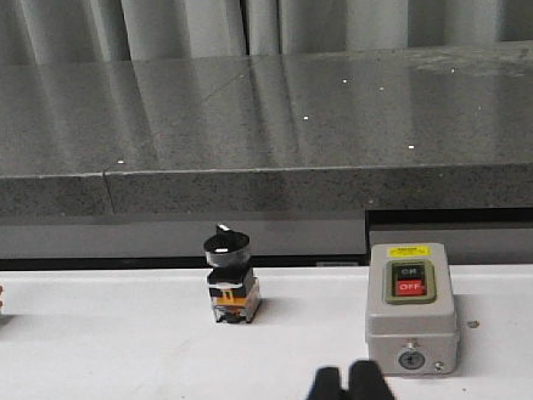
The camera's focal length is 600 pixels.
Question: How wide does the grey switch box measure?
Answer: About 5.5 cm

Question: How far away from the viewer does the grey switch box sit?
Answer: About 37.7 cm

